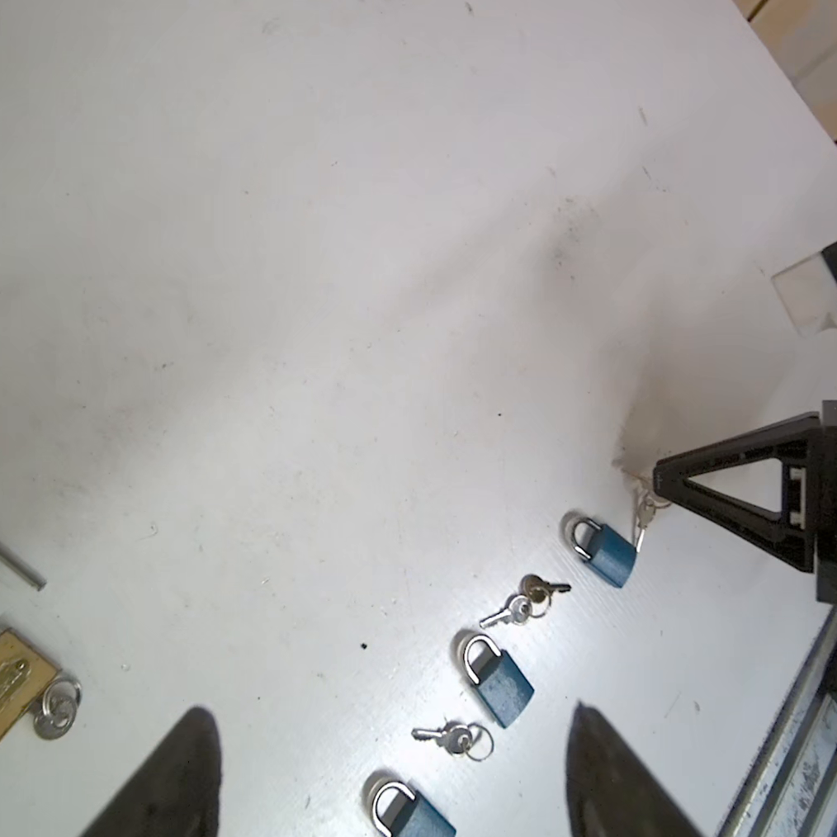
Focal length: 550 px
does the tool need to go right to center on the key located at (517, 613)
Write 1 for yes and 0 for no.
1
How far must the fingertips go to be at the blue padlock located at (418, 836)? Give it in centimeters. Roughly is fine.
20 centimeters.
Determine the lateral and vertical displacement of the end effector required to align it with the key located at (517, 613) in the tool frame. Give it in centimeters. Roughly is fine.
Right: 7 centimeters, down: 13 centimeters.
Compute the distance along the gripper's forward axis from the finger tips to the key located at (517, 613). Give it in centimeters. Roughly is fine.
16 centimeters.
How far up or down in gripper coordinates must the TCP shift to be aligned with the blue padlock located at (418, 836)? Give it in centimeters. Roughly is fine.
Down: 18 centimeters.
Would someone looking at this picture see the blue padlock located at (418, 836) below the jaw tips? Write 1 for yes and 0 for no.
1.
